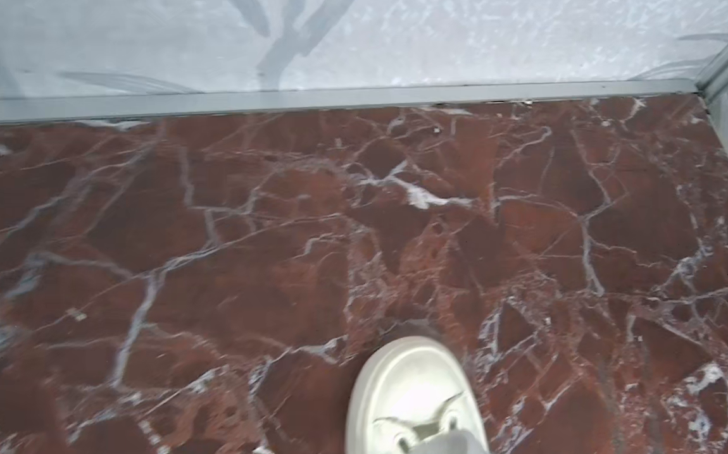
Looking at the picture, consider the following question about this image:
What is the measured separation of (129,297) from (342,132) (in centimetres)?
22.3

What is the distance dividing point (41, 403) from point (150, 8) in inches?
11.16

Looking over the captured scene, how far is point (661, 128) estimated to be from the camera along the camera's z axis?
499 mm

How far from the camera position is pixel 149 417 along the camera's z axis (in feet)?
1.05

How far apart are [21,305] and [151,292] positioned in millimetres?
79

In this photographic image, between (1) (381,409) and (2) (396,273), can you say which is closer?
(1) (381,409)

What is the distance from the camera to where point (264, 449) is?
1.030 feet

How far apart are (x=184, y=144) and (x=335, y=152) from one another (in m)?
0.13

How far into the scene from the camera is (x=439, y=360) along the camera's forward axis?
30.2cm

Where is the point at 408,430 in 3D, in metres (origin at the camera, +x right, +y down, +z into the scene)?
(0.031, 0.130, 0.277)

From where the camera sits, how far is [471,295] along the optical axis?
1.243 feet

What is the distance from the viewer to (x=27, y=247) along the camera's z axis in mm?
368

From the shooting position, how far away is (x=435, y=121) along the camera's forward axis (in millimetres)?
461

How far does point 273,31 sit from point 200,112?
0.313 feet

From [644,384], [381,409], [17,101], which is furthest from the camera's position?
[17,101]

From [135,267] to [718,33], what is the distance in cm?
70.6

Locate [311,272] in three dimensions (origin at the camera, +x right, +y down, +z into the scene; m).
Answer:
(-0.041, 0.038, 0.376)

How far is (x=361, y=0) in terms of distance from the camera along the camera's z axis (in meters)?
0.41

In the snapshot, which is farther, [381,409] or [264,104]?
[264,104]

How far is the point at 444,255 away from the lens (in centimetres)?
39.4

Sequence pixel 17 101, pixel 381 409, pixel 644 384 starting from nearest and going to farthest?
pixel 381 409 < pixel 644 384 < pixel 17 101

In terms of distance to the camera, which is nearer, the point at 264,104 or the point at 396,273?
the point at 396,273

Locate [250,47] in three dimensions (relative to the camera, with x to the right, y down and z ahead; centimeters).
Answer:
(-9.5, -14.8, 43.6)
